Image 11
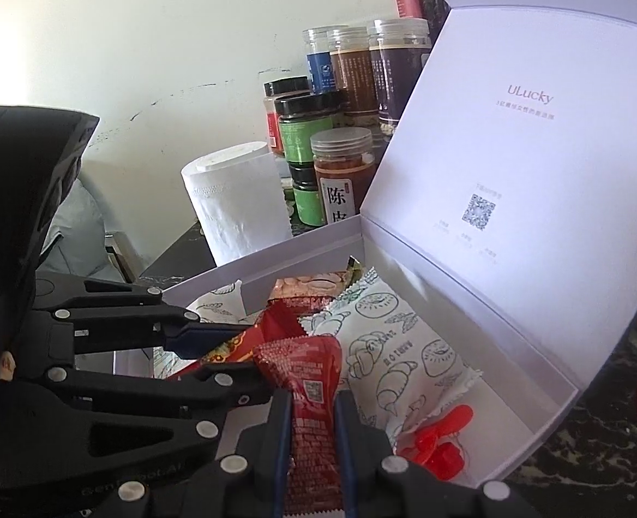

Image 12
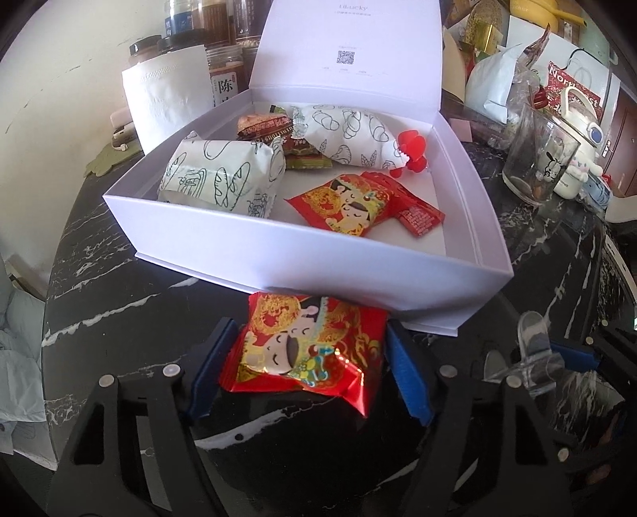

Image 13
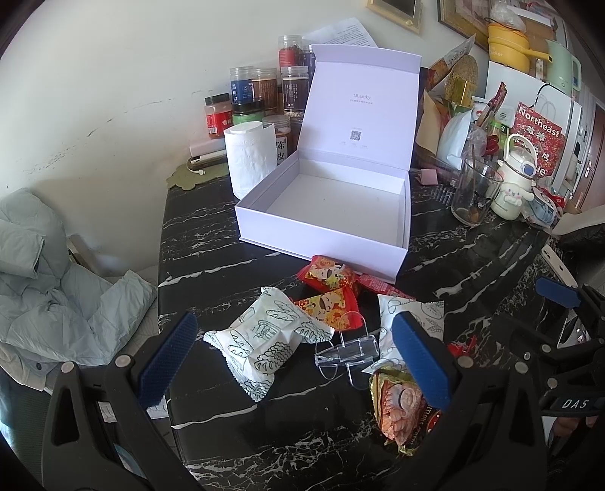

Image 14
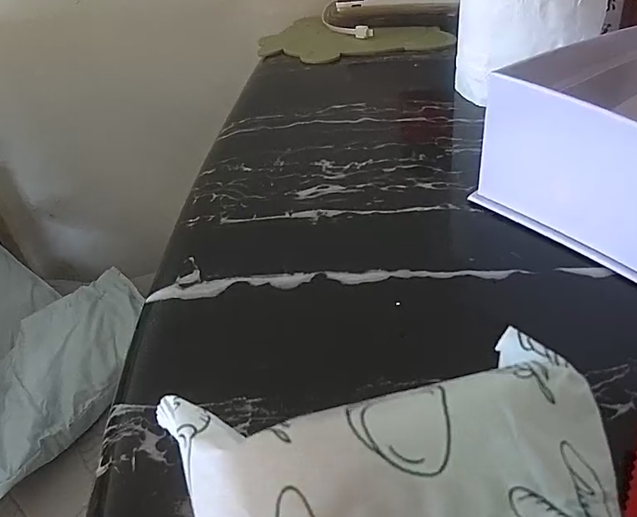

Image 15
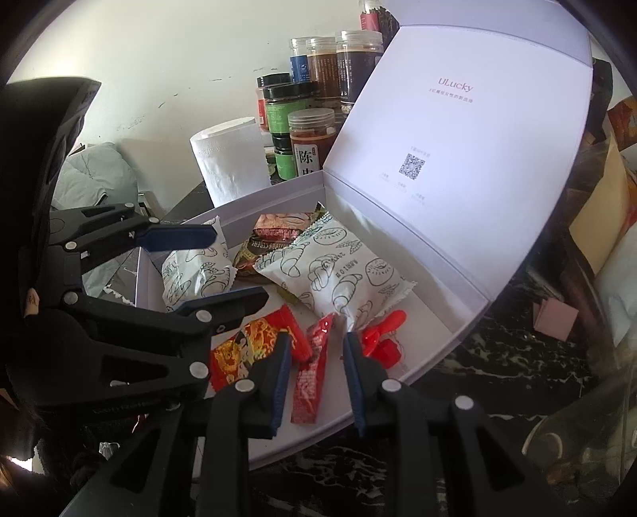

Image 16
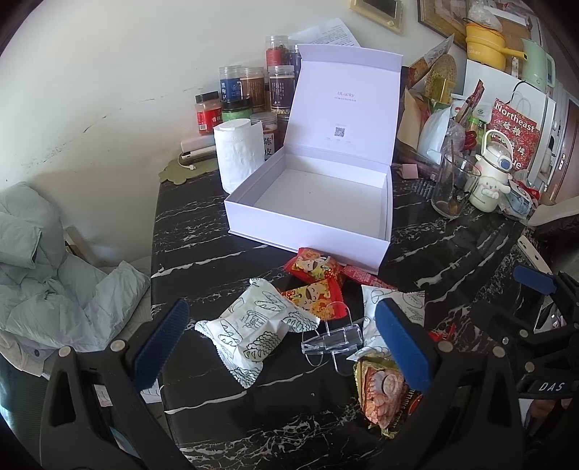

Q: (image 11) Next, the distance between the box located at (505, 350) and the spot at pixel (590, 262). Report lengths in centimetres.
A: approx. 7.2 cm
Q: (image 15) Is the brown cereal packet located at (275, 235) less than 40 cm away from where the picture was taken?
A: yes
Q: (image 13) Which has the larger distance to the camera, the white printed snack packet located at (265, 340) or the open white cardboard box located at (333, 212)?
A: the open white cardboard box
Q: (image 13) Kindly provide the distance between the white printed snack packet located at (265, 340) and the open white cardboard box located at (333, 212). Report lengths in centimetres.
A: approx. 25.4 cm
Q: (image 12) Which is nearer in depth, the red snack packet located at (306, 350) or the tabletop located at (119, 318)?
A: the red snack packet
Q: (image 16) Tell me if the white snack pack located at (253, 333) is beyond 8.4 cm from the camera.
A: yes
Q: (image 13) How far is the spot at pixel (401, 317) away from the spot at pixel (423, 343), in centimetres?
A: approx. 2.1 cm
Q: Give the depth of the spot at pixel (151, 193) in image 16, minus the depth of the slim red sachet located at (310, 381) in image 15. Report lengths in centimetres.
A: 43.2 cm
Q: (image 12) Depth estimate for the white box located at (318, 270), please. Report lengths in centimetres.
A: approx. 10.3 cm
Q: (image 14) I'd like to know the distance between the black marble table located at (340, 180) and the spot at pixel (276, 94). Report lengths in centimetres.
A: approx. 13.1 cm
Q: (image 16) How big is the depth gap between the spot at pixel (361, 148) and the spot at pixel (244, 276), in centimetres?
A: approx. 11.7 cm
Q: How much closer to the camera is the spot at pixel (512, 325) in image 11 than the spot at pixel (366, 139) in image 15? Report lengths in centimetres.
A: 4.9 cm
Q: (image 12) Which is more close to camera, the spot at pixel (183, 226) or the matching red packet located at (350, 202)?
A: the spot at pixel (183, 226)
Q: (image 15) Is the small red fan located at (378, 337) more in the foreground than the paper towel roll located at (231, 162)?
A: yes
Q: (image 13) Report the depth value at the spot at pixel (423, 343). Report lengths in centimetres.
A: approx. 7.7 cm
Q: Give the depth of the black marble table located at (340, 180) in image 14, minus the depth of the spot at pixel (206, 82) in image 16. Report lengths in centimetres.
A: -22.3 cm
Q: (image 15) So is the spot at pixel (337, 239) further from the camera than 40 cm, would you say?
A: no
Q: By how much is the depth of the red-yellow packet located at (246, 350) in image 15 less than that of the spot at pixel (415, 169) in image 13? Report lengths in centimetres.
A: 34.5 cm
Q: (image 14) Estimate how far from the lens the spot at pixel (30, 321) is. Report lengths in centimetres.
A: approx. 50.7 cm
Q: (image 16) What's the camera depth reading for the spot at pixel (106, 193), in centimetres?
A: approx. 51.7 cm
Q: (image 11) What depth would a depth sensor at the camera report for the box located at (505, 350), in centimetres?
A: approx. 16.9 cm
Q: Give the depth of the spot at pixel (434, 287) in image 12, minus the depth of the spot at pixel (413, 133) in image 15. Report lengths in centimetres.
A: -8.0 cm
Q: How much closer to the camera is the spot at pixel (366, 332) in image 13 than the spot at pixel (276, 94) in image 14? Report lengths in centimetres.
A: 12.8 cm
